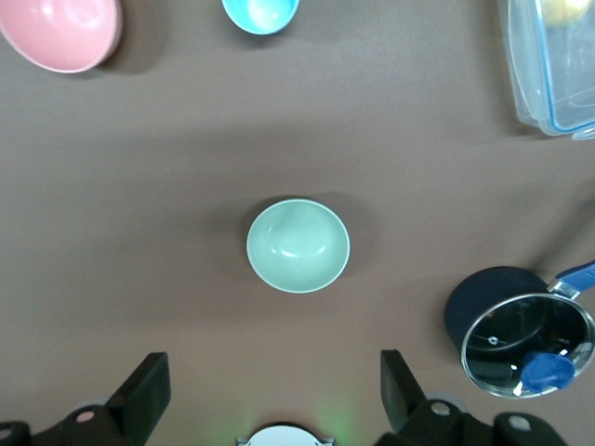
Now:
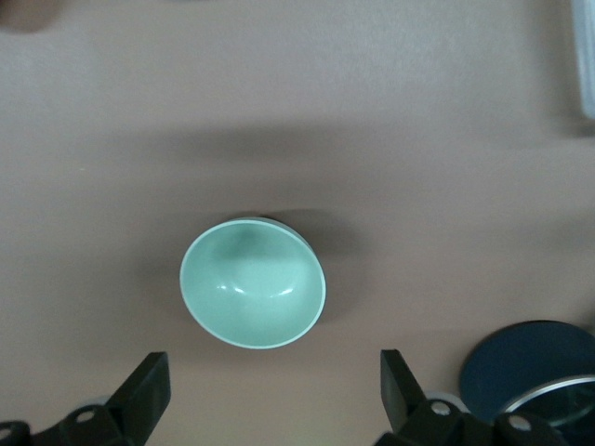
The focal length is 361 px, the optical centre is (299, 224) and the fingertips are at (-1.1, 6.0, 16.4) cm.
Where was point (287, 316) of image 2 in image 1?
[321, 268]
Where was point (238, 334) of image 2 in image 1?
[286, 283]
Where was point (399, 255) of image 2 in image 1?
[398, 223]
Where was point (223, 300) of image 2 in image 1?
[275, 261]
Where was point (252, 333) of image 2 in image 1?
[296, 282]
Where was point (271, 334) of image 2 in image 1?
[311, 282]
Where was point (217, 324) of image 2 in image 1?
[272, 278]
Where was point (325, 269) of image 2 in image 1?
[348, 232]
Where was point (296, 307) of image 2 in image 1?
[327, 261]
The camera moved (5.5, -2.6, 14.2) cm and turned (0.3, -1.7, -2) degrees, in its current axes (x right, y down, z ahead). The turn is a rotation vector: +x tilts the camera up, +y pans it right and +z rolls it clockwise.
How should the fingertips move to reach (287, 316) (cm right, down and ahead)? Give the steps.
In image 1: (321, 268)
Lens distortion: small
Without the rotation = (321, 268) rotated by (-0.3, 1.7, 2) degrees = (330, 271)
Disparity in y = 271 - 316 = -45 px
Pixels from centre = 271 - 224 = 47 px
Depth = (focal length * move down - pixels from centre * move ahead) / disparity = (361 * (-2.6) - 47 * 14.2) / (-45) = (-938.6 - 667.4) / (-45) = -1606 / (-45) = 35.7 cm
Right of the camera = (x - centre x) * depth / focal length = (287 - 299) * 35.7 / 361 = -1.2 cm
Down from the camera = (y - centre y) * depth / focal length = (316 - 224) * 35.7 / 361 = 9.1 cm
From the fingertips = (right, down, depth) - fingertips = (-1.2, 9.1, 35.7) - (-1.1, 6.0, 16.4) = (-0.1, 3.1, 19.3) cm
Would closing now pinch that exact spot? no
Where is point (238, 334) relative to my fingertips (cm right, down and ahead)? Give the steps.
In image 1: (286, 283)
Lens distortion: small
Without the rotation = (286, 283) rotated by (-0.3, 1.7, 2) degrees = (295, 285)
Disparity in x = 295 - 238 = 57 px
Pixels from centre = 295 - 299 = -4 px
Depth = (focal length * move right - pixels from centre * move ahead) / disparity = (361 * 5.5 - (-4) * 14.2) / 57 = (1985.5 - (-56.8)) / 57 = 2042.3 / 57 = 35.8 cm
Right of the camera = (x - centre x) * depth / focal length = (238 - 299) * 35.8 / 361 = -6.0 cm
Down from the camera = (y - centre y) * depth / focal length = (334 - 224) * 35.8 / 361 = 10.9 cm
From the fingertips = (right, down, depth) - fingertips = (-6.0, 10.9, 35.8) - (-1.1, 6.0, 16.4) = (-4.9, 4.9, 19.4) cm
Would closing now pinch that exact spot? no
